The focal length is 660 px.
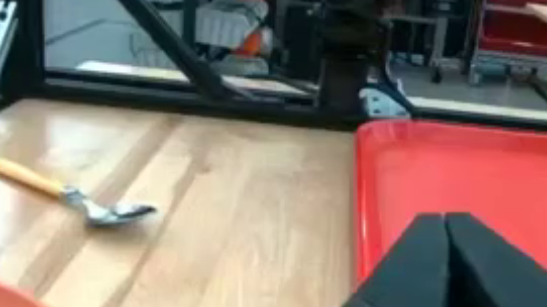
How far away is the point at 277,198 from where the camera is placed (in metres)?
0.569

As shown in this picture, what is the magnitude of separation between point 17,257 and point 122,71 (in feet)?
1.431

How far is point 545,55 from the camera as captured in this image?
164.35 inches

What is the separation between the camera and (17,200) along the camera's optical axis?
21.17 inches

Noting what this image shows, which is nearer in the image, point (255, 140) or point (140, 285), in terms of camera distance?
point (140, 285)

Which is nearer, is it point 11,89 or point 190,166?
point 190,166

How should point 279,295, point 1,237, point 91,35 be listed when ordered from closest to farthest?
point 279,295 < point 1,237 < point 91,35

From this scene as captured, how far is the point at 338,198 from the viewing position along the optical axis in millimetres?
577

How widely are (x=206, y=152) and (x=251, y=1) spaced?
2.413 m

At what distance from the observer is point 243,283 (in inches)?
17.44

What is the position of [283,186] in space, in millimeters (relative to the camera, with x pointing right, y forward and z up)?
(11, 593, -29)

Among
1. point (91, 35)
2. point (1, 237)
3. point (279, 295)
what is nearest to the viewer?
point (279, 295)

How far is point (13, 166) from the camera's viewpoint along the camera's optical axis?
0.582 m

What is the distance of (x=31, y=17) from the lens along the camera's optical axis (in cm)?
74.3

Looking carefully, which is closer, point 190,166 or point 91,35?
point 190,166

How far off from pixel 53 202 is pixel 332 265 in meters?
0.225

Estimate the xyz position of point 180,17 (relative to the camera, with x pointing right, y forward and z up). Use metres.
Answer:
(-0.375, 2.794, 0.571)

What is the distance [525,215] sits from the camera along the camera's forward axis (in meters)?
0.562

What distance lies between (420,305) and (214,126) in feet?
2.185

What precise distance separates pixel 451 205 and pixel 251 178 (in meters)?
0.182

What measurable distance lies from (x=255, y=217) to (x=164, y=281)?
4.44 inches

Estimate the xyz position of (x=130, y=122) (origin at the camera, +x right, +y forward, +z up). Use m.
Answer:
(-0.148, 0.723, 0.034)

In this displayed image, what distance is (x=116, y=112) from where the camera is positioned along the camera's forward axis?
2.455 feet
